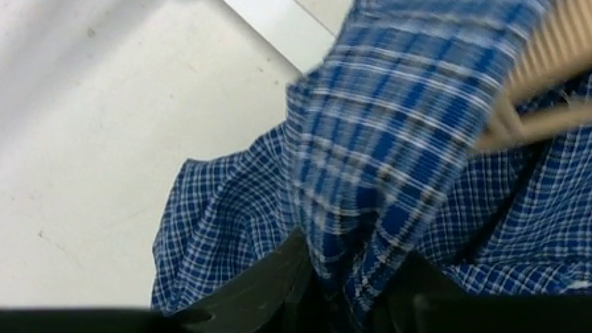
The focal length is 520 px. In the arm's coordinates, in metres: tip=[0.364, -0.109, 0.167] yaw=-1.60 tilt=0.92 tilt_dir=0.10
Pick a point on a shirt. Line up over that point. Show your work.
Shirt: pixel (379, 167)
Spot straight below the gripper: (407, 193)
Error right in the picture ≈ 0.017 m (as if seen from straight overhead; perspective puts the point's pixel left of the landing spot)
Error up in the picture ≈ 0.013 m
Picture right, in the arm's axes = (cos(yaw), sin(yaw)) = (cos(-1.60), sin(-1.60)) = (-0.029, -1.000)
Picture up, in the arm's axes = (-sin(yaw), cos(yaw)) = (1.000, -0.029)
Move = error right × picture right + error up × picture up = 0.017 × (-0.029, -1.000) + 0.013 × (1.000, -0.029) = (0.013, -0.017) m
New position = tip + move = (0.364, -0.109) + (0.013, -0.017) = (0.377, -0.126) m
Distance to move = √(0.013² + (-0.017)²) = 0.021 m
Lined up to begin with (within 0.02 m)? 0.021 ≥ 0.02, so no
